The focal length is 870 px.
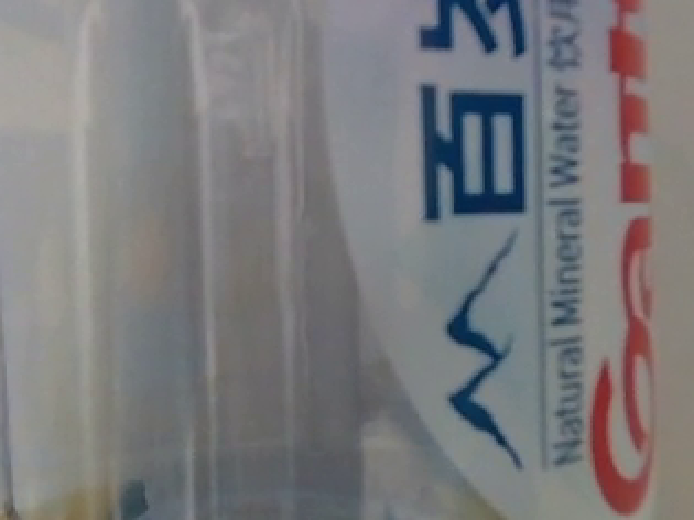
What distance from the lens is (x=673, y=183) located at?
9.3 centimetres

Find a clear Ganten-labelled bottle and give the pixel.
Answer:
[256,195]

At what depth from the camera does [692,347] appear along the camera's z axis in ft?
0.305

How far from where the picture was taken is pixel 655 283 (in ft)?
0.306

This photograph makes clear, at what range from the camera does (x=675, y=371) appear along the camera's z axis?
0.093 meters
